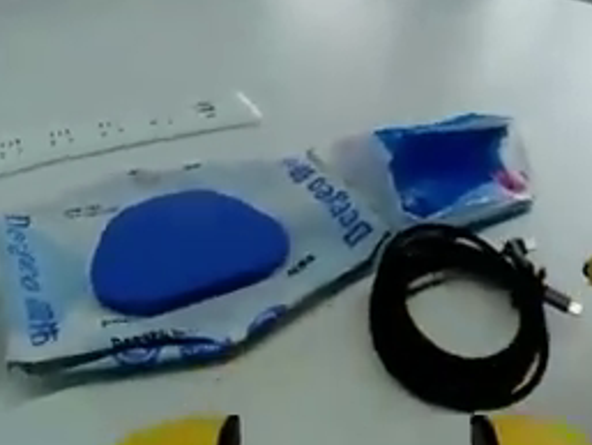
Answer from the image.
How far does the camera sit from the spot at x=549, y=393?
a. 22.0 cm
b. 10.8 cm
a.
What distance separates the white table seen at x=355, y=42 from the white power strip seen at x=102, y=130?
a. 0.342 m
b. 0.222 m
a.
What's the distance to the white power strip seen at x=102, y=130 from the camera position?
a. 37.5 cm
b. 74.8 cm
a.
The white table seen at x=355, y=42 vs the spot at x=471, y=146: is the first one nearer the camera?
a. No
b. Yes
a.
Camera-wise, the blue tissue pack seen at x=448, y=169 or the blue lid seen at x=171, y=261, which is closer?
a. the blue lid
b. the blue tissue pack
a.
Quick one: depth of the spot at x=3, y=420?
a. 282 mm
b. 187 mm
b.
